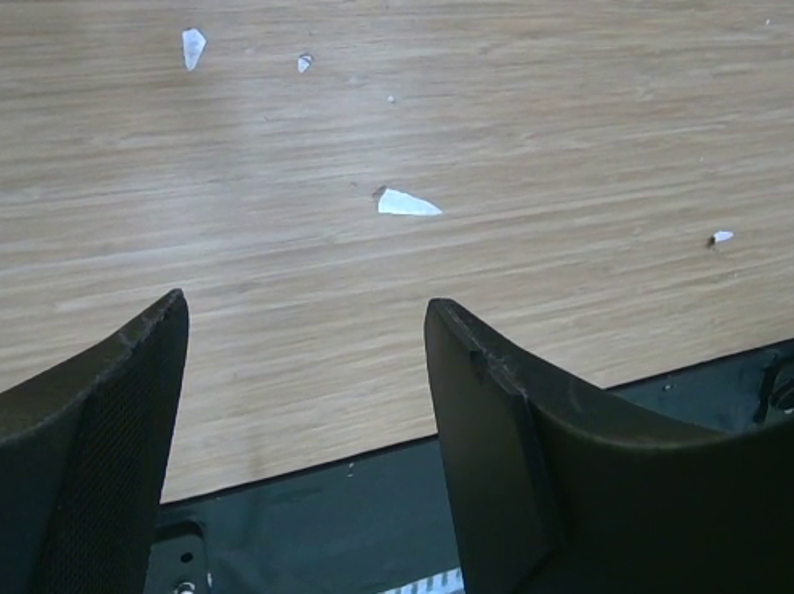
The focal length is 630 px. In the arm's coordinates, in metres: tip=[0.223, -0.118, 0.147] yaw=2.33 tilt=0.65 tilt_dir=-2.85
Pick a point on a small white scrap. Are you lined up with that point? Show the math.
Small white scrap: at (397, 203)
Going straight down, the gripper lands at: (208, 179)
Error right in the image ≈ 0.090 m
Error up in the image ≈ -0.020 m
Image right, in the arm's axes = (cos(yaw), sin(yaw)) = (cos(2.33), sin(2.33)) = (-0.688, 0.725)
Image up, in the arm's axes = (-sin(yaw), cos(yaw)) = (-0.725, -0.688)
Move = error right × image right + error up × image up = 0.090 × (-0.688, 0.725) + (-0.020) × (-0.725, -0.688) = (-0.047, 0.079) m
Goal = tip + move = (0.223, -0.118) + (-0.047, 0.079) = (0.176, -0.039) m
Distance to move = √((-0.047)² + 0.079²) = 0.092 m
Lined up (within 0.02 m)? 0.092 ≥ 0.02, so no
